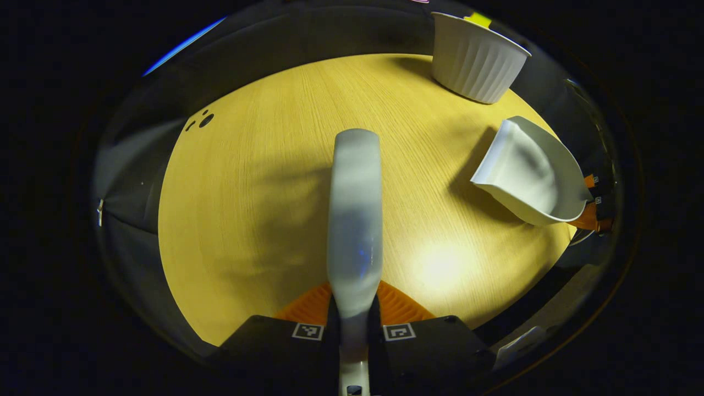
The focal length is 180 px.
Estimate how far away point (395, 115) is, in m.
0.207
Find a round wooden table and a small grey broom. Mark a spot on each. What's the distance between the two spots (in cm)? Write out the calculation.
Round wooden table: at (247, 192), depth ~ 18.9 cm
Small grey broom: at (355, 220), depth ~ 9.7 cm
Gap in the image plane ~ 13.1 cm
Depth gap = 18.9 - 9.7 = 9.2 cm
Total distance = sqrt(gap in the image plane**2 + depth gap**2) = sqrt(13.1**2 + 9.2**2) = 16.0 cm
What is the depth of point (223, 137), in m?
0.226
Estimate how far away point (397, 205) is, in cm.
17.0
